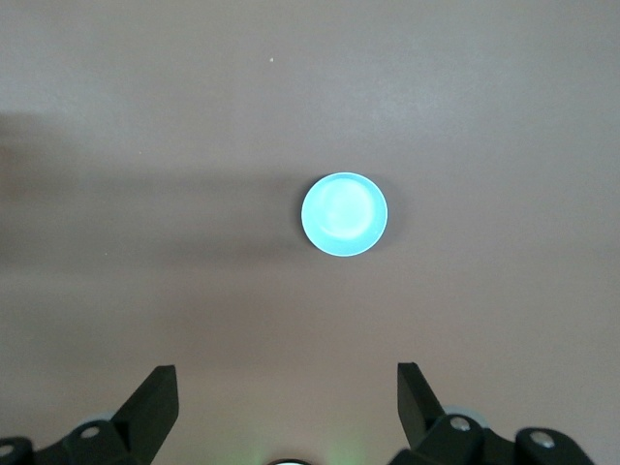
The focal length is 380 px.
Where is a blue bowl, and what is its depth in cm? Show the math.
Location: (344, 214)
Endpoints: (300, 214), (387, 214)
Size in the image = 387 − 300 = 87 px
Actual size ≈ 12.7 cm
Depth = focal length × actual size ÷ size in the image = 380 × 12.7 ÷ 87 = 55.5 cm
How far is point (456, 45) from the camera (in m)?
0.506
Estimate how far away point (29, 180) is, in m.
0.583
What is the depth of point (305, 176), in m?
0.560
